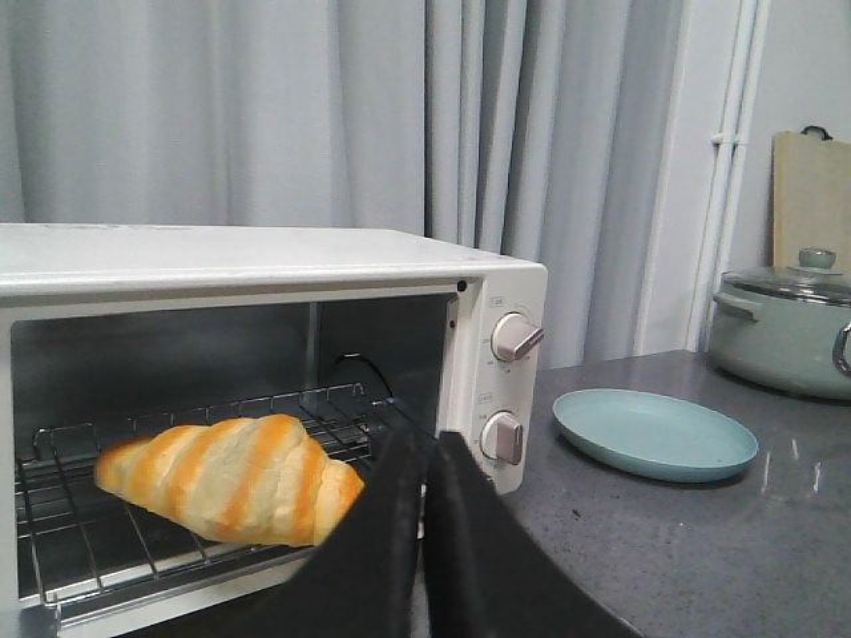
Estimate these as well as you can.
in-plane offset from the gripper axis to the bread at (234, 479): Left 0.096 m / down 0.137 m
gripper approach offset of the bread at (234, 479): 0.189 m
